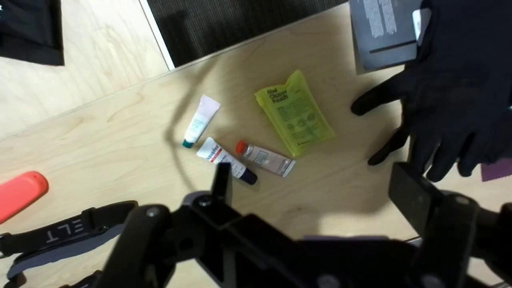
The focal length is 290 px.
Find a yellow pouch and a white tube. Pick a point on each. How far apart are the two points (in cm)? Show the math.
Yellow pouch: pixel (296, 114), depth ≈ 35.8 cm
White tube: pixel (202, 120), depth ≈ 36.0 cm
Difference in the image plane ≈ 11.5 cm
Depth difference = 36.0 - 35.8 = 0.2 cm
Straight-line distance = sqrt(difference in the image plane^2 + depth difference^2) = sqrt(11.5^2 + 0.2^2) = 11.5 cm
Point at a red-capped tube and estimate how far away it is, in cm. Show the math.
Location: (266, 158)
Edges: (236, 148), (291, 169)
Span in pixels = sqrt((291 - 236)^2 + (169 - 148)^2) = 59 px
Real span ≈ 8.0 cm
Depth = focal length * real span / span in pixels = 290 * 8.0 / 59 = 39.3 cm
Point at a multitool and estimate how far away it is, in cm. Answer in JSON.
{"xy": [22, 193], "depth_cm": 38.6}
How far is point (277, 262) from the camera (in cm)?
7.7
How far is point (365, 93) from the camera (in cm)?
36.1
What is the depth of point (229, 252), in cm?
9.4
